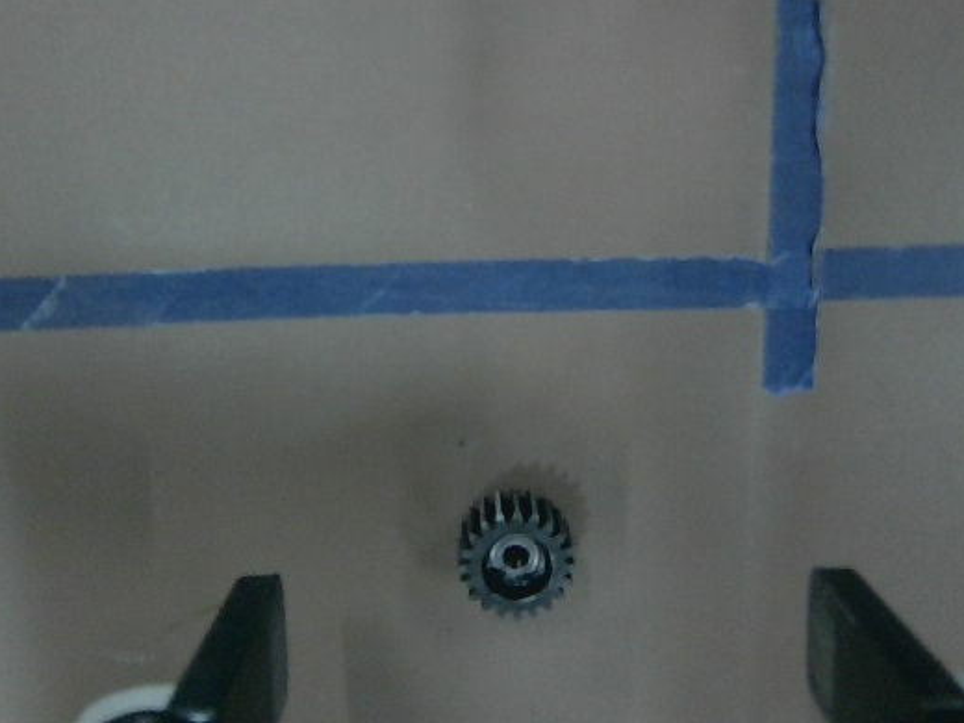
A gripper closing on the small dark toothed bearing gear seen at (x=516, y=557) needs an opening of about 2.2 cm.
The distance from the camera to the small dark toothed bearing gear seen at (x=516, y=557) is 16.7 cm.
